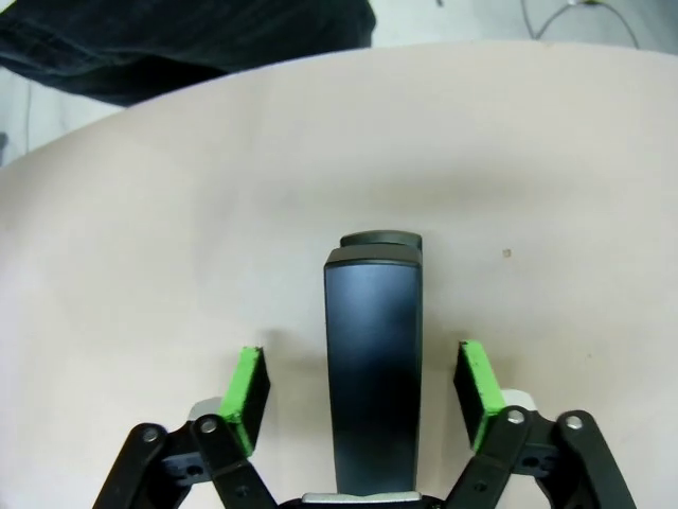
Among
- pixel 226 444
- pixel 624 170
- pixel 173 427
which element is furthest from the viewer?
pixel 173 427

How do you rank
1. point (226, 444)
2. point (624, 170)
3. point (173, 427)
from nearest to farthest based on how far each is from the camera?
1. point (226, 444)
2. point (624, 170)
3. point (173, 427)

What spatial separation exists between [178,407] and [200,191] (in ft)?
0.352

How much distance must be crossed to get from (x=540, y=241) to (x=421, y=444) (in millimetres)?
102

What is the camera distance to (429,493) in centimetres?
15.5

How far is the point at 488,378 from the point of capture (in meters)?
0.112

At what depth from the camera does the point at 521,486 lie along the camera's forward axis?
14.8cm

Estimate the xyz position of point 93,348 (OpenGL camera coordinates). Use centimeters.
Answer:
(-13.7, -4.8, -18.1)

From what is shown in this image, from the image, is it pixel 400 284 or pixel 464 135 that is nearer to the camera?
pixel 400 284

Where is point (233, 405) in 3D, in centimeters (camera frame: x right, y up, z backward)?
(-3.1, -4.2, -10.6)

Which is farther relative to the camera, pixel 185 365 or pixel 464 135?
pixel 185 365

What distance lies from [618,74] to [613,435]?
0.176 m

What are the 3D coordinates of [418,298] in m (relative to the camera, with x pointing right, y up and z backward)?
(0.023, -0.011, -0.108)

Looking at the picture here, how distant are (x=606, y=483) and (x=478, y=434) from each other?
0.044m

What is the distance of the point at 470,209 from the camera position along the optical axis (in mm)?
151

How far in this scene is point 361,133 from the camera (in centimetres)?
15.7

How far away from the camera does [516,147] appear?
0.147 meters

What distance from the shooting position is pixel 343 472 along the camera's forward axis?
0.393 feet

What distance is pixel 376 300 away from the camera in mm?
108

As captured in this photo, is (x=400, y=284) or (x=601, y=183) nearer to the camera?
(x=400, y=284)

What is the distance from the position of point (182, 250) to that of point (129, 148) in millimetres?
65

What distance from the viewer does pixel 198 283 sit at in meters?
0.170

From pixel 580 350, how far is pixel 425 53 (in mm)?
149
